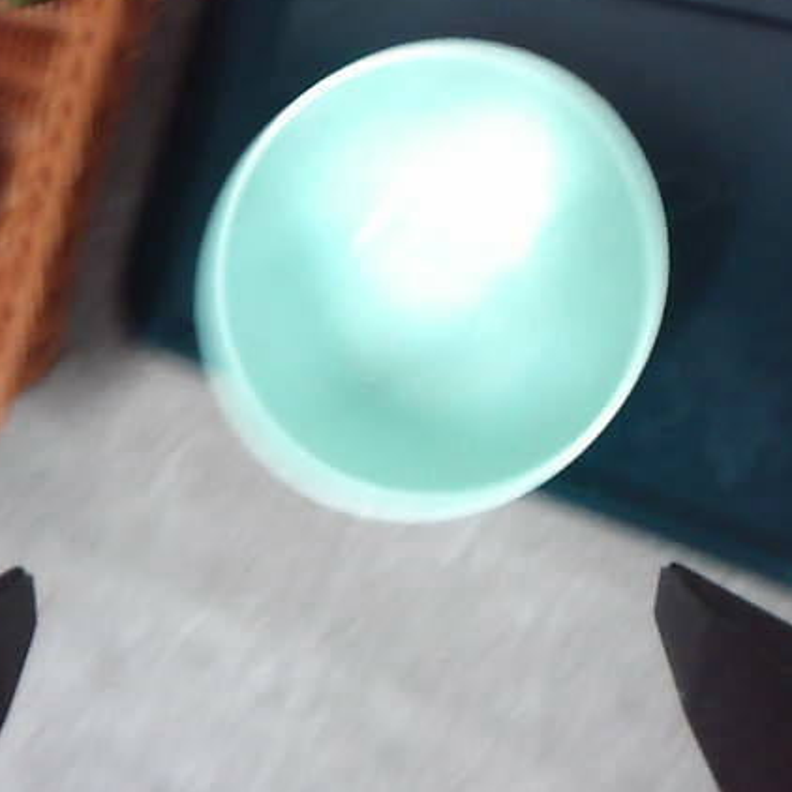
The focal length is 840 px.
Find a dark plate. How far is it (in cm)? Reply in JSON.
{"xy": [781, 318], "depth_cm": 24.7}
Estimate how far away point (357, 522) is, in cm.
28.7
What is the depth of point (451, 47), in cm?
21.8
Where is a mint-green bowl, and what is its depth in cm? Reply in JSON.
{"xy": [434, 280], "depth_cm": 27.4}
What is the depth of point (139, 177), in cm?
31.0
